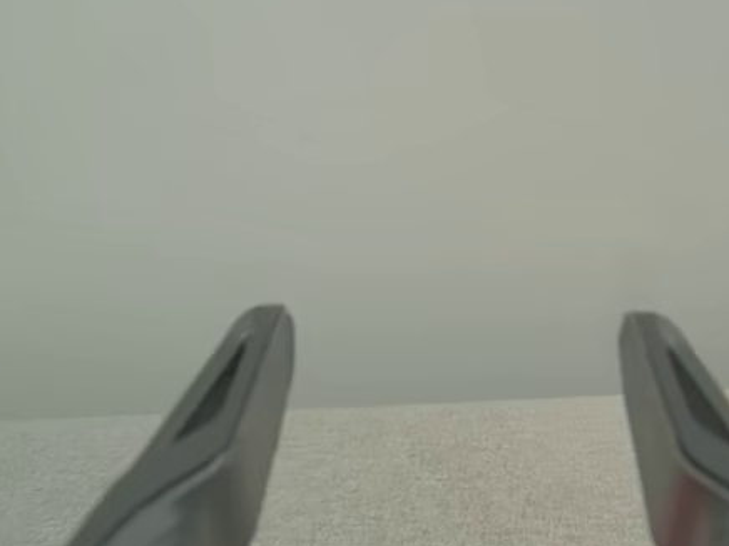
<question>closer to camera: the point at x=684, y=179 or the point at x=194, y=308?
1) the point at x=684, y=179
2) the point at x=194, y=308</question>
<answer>1</answer>
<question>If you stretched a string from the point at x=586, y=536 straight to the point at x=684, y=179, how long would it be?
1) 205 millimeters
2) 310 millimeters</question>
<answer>2</answer>
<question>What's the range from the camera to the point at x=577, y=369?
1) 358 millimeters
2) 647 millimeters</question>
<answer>2</answer>
